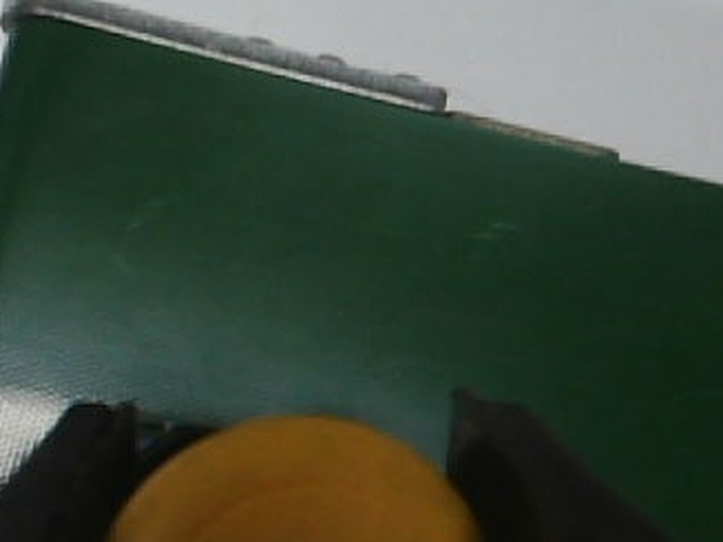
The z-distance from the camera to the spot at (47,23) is 0.18 metres.
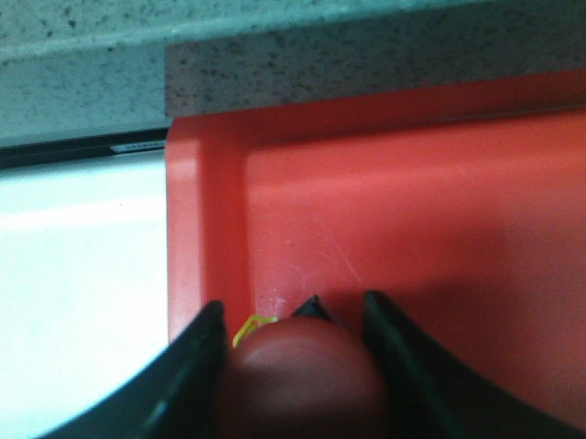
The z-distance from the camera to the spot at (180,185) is 0.16 metres.
